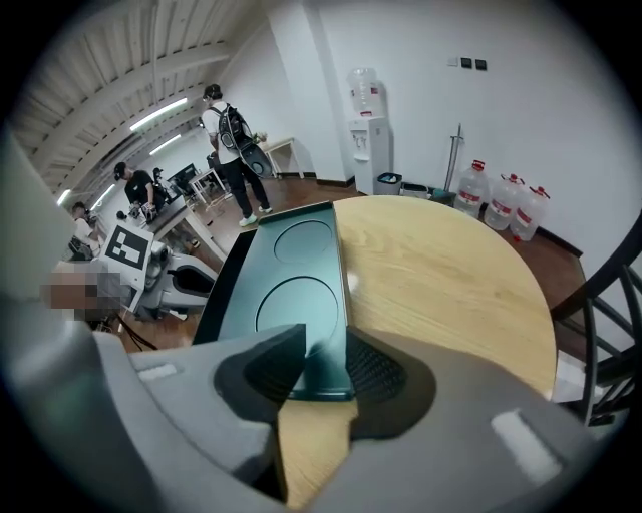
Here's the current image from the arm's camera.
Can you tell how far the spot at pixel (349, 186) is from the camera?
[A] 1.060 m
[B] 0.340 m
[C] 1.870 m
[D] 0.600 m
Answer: C
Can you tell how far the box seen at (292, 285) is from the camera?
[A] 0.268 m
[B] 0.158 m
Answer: B
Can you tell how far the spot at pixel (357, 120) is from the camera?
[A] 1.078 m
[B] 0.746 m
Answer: A
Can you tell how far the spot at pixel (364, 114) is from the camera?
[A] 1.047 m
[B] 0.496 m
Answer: A
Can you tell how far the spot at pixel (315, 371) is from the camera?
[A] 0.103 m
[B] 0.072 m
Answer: A
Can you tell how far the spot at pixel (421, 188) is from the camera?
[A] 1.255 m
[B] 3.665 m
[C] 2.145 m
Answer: A
